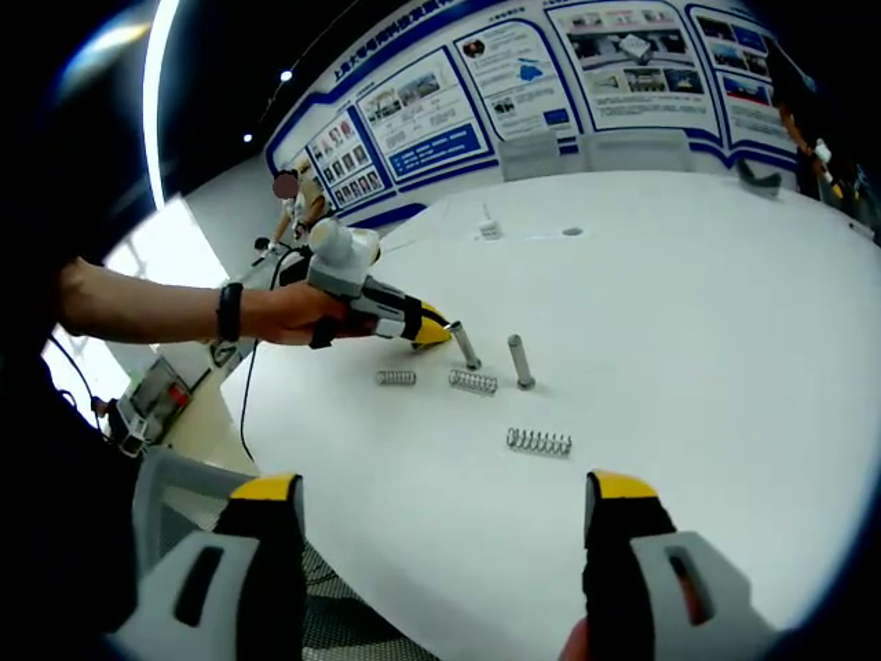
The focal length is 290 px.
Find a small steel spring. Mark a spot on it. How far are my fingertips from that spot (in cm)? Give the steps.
Where the fingertips would meet: at (453, 473), depth ≈ 12.5 cm
Small steel spring: at (482, 384), depth ≈ 27.8 cm
Forward = object depth - fingertip depth = 27.8 - 12.5 = 15.3 cm
Right of the fingertips ≈ 3.2 cm
Down from the fingertips ≈ -1.9 cm
Distance = √(forward² + right² + down²) = √(15.3² + 3.2² + (-1.9)²) = 15.7 cm
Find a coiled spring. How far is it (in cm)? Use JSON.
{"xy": [533, 441], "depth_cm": 21.2}
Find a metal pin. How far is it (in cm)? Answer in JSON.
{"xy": [525, 378], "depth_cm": 25.3}
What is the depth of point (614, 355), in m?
0.243
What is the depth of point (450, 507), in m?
0.197
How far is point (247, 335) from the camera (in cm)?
27.4
